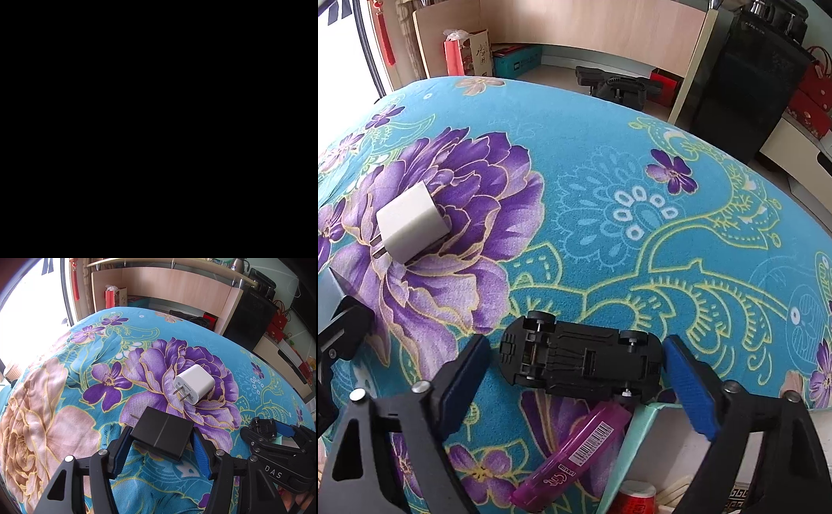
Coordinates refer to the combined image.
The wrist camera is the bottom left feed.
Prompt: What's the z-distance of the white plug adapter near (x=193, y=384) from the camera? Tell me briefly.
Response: Depth: 14.4 cm.

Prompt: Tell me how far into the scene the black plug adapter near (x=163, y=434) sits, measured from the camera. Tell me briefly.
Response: The depth is 10.5 cm.

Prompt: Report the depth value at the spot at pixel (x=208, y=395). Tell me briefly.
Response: 17.1 cm or so.

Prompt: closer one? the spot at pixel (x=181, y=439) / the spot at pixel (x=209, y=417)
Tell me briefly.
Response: Looks like the spot at pixel (x=181, y=439).

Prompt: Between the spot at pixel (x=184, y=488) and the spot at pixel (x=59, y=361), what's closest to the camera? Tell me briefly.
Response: It looks like the spot at pixel (x=184, y=488) is nearer.

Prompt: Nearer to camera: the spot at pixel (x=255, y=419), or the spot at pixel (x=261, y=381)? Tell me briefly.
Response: The spot at pixel (x=255, y=419), it seems.

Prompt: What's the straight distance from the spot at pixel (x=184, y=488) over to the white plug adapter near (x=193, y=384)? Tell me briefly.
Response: Approximately 12.3 cm.

